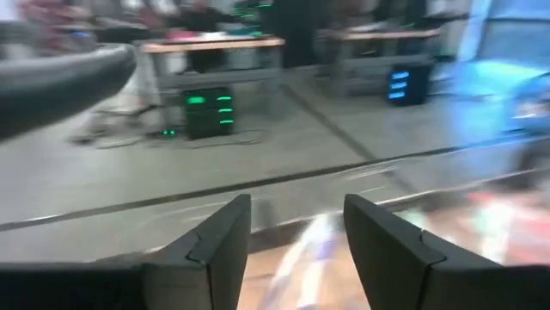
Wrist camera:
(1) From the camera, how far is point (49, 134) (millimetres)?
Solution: 2996
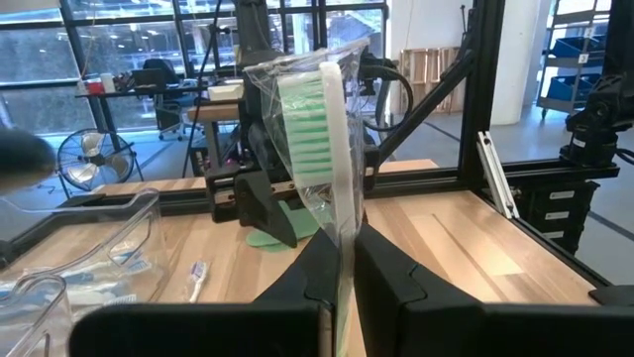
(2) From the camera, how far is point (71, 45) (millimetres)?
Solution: 3764
